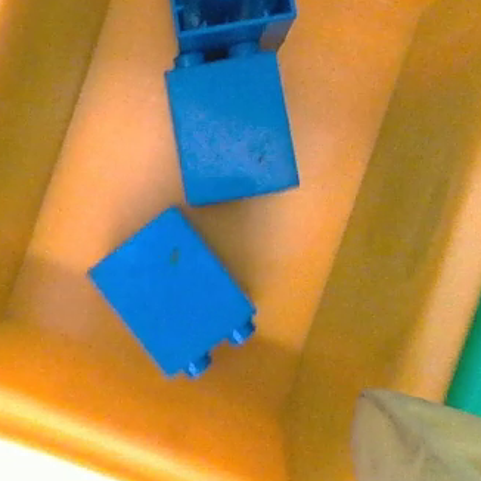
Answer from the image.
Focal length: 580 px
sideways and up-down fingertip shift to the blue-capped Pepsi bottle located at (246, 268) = blue-capped Pepsi bottle not found
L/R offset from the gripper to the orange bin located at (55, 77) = 1.2 inches left
